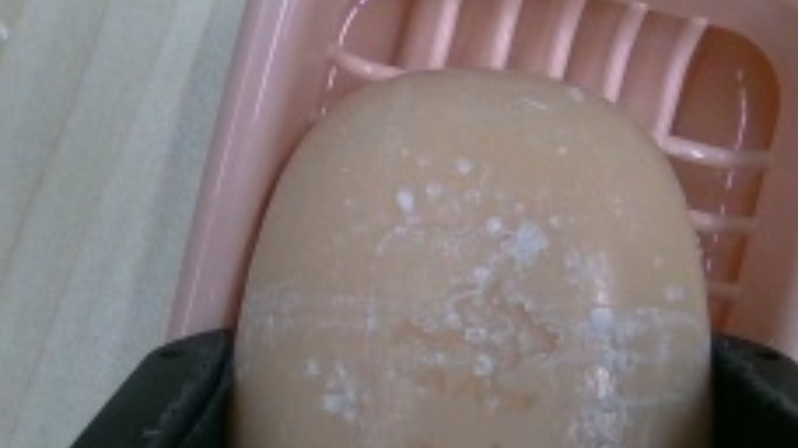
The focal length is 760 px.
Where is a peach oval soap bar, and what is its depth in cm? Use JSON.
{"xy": [470, 414], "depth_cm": 7.3}
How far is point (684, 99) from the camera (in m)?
0.115
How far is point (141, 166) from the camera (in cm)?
13.1
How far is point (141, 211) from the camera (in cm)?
13.1
